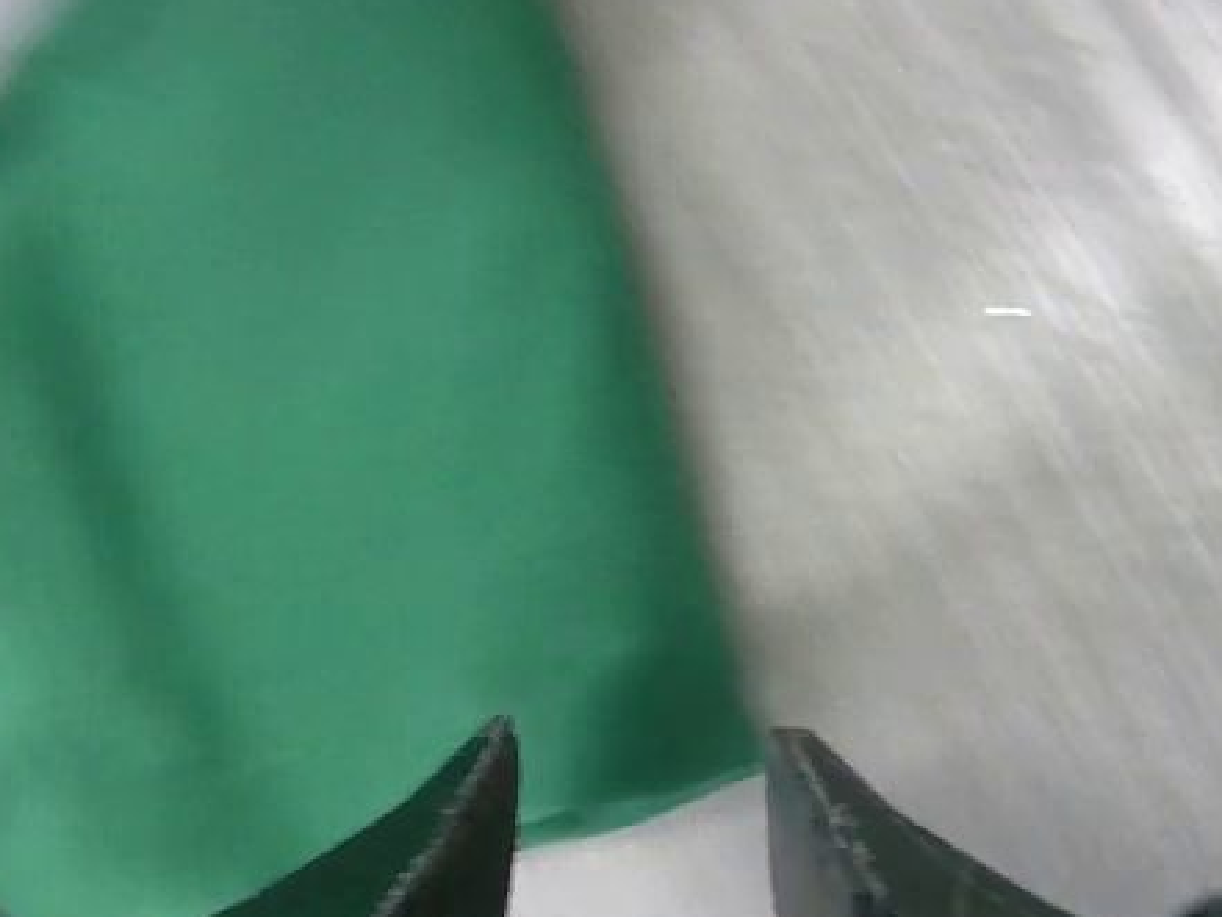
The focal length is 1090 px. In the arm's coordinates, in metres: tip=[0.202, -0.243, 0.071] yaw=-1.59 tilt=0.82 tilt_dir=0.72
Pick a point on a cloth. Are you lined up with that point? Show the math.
Cloth: at (236, 464)
Where the gripper would land if lowered straight down: (836, 638)
Offset right in the picture ≈ -0.156 m
Offset up in the picture ≈ 0.017 m
Picture right, in the arm's axes = (cos(yaw), sin(yaw)) = (cos(-1.59), sin(-1.59)) = (-0.019, -1.000)
Picture up, in the arm's axes = (-sin(yaw), cos(yaw)) = (1.000, -0.019)
Move = offset right * picture right + offset up * picture up = -0.156 * (-0.019, -1.000) + 0.017 * (1.000, -0.019) = (0.020, 0.156) m
New position = tip + move = (0.202, -0.243) + (0.020, 0.156) = (0.222, -0.087) m
Length of the move = sqrt(0.020^2 + 0.156^2) = 0.157 m
Lined up (within 0.02 m)? 0.157 >= 0.02, so no
